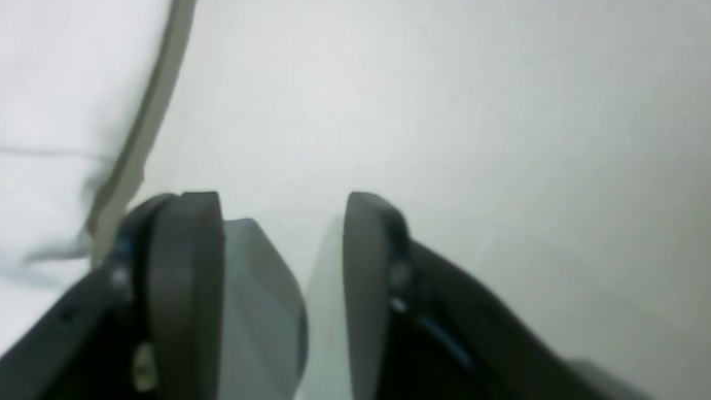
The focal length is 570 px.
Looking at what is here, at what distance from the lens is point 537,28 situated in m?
0.124

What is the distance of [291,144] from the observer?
0.419 feet

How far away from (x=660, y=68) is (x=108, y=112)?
4.58 inches

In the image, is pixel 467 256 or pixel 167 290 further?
pixel 467 256

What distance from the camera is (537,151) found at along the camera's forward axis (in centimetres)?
12.2

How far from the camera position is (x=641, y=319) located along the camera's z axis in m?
0.118

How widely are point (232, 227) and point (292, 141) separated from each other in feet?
0.078

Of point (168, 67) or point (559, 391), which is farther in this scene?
point (168, 67)

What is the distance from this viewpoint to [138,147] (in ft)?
0.431

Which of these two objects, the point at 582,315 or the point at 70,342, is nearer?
the point at 70,342

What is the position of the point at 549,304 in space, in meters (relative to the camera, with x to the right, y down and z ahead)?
(0.040, 0.022, 0.120)

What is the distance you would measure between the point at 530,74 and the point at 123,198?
0.095m

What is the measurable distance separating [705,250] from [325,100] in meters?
0.083

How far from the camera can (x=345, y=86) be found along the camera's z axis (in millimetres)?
127

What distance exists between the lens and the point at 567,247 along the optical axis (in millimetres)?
120

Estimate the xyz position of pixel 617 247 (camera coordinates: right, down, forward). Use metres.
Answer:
(0.053, 0.010, 0.119)

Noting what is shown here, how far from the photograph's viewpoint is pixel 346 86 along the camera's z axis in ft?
0.418

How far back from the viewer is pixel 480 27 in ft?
0.411

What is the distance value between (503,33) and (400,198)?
4.0 cm

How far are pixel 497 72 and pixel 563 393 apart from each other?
7.7 centimetres

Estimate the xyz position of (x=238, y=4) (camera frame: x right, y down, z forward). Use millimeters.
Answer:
(-27, -44, 131)
